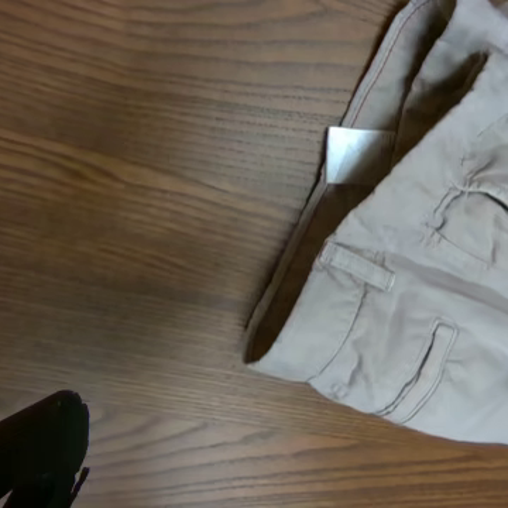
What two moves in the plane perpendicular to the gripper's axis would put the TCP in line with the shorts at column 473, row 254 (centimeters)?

Right 10.6 cm, down 5.4 cm

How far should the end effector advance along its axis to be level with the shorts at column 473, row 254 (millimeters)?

189 mm

